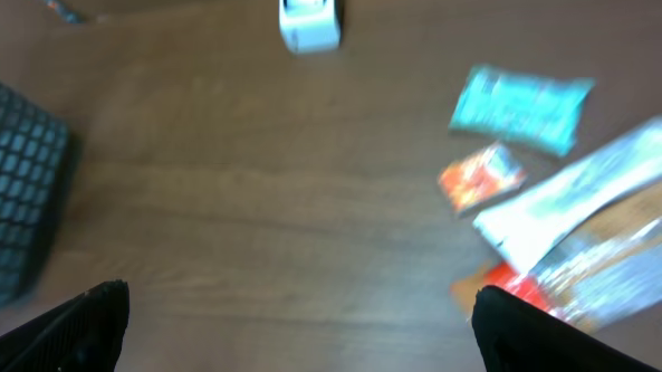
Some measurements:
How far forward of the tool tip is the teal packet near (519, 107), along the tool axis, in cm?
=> Something like 33.6cm.
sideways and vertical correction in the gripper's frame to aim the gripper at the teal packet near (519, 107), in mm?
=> You'd move 249mm right and 36mm down.
